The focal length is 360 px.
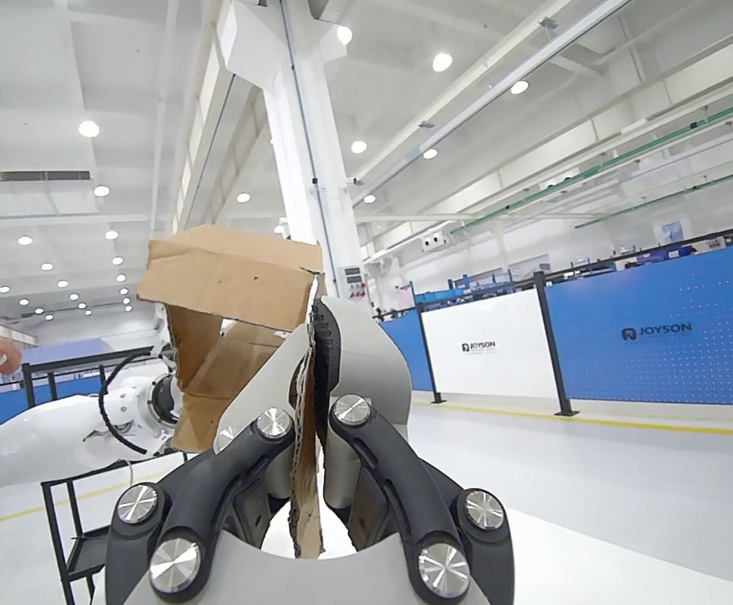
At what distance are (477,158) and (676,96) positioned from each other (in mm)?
2263

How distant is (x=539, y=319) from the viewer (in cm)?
315.5

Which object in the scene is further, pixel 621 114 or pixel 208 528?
pixel 621 114

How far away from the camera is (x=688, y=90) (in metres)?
3.855

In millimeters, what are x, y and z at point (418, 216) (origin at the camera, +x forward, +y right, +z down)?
(5581, 755, -1278)

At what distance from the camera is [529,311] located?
3218 mm

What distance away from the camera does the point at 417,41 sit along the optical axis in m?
3.849

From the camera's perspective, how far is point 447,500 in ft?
0.249

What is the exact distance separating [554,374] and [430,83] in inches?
139.92

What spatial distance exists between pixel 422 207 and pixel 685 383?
161.07 inches

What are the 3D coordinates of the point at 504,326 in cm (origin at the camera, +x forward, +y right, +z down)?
(341.6, 125.4, 23.2)

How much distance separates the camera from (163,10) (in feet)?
9.540

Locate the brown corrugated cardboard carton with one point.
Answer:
(224, 270)

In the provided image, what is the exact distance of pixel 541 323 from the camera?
3.148 meters

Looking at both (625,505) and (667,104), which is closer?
(625,505)

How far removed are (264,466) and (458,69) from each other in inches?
202.00

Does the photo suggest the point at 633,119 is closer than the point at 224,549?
No

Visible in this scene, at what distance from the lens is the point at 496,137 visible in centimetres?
513.7
